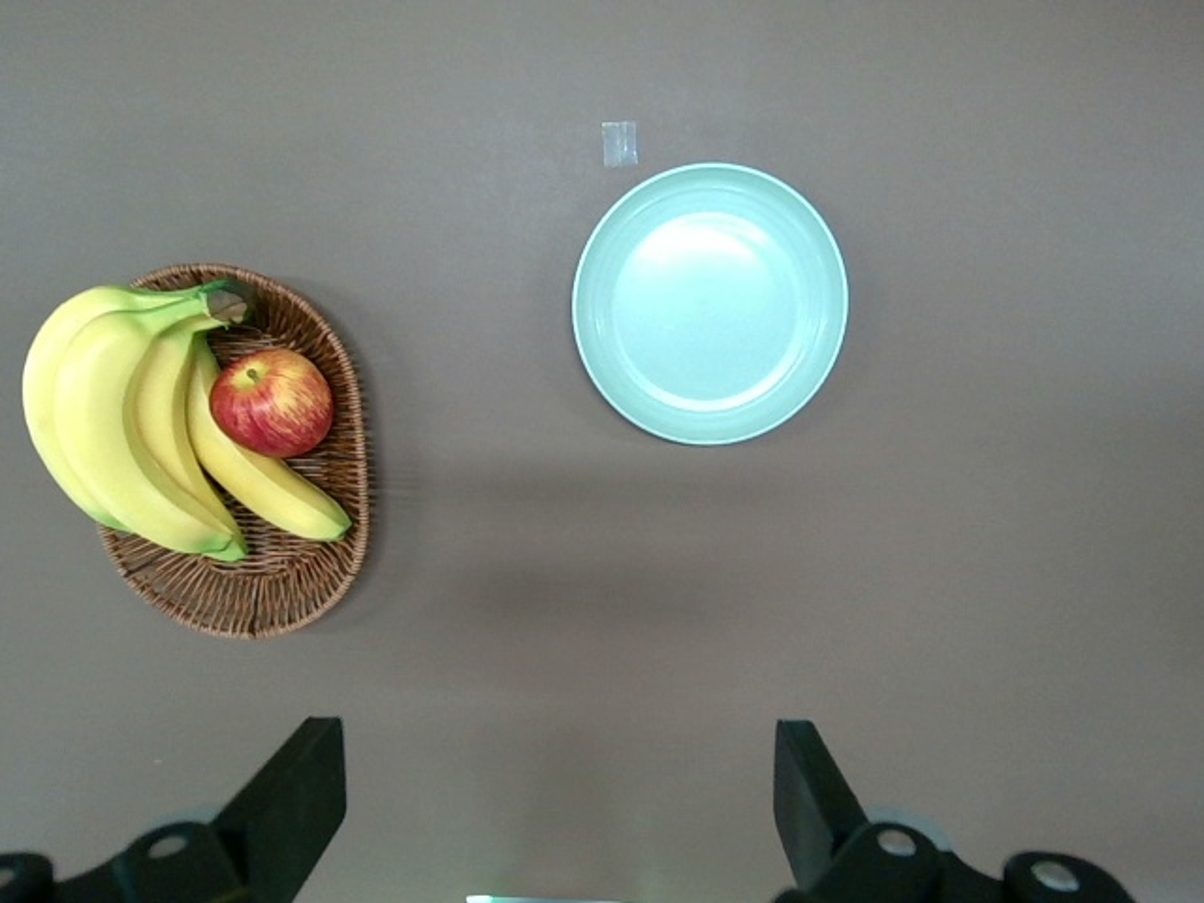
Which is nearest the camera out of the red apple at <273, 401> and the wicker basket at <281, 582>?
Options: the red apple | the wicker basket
the red apple
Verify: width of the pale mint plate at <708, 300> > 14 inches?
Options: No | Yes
No
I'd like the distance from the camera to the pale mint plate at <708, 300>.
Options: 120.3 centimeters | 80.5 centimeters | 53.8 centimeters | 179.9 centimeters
53.8 centimeters
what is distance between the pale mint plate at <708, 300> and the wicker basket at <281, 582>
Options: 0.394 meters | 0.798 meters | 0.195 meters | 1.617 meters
0.394 meters
